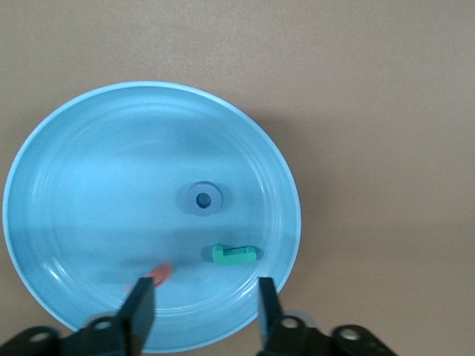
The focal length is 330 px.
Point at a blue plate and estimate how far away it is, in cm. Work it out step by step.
Pixel: (80, 183)
Edges: (10, 170), (295, 260)
Span in the image = √((295 − 10)² + (260 − 170)²) = 299 px
Real span ≈ 19.4 cm
Depth = focal length × real span / span in the image = 330 × 19.4 / 299 = 21.4 cm
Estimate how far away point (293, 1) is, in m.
0.212
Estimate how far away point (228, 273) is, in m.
0.251
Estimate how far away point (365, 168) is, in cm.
24.5
